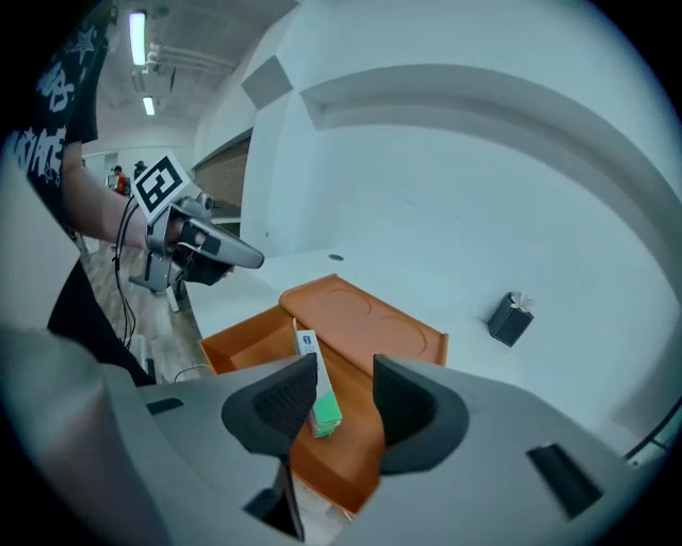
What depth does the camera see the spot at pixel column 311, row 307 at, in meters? 0.264m.
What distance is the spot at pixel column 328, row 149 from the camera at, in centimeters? 73.4cm.
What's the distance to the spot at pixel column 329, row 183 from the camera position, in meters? 0.779m.
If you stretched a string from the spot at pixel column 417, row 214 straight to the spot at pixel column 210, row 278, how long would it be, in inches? 25.7in.
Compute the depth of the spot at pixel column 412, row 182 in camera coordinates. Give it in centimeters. 54.9cm.
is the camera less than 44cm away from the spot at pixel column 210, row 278 Yes.
